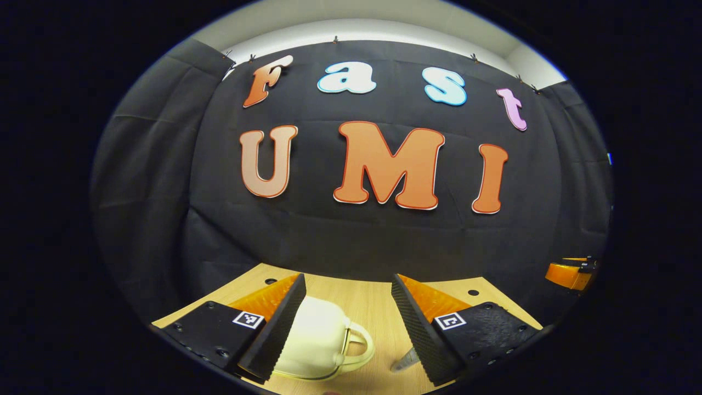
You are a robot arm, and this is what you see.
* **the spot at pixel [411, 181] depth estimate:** 58 cm.
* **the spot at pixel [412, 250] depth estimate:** 65 cm.
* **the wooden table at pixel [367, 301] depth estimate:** 55 cm.
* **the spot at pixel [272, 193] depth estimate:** 65 cm.
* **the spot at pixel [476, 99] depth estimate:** 47 cm.
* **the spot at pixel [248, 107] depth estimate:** 60 cm.
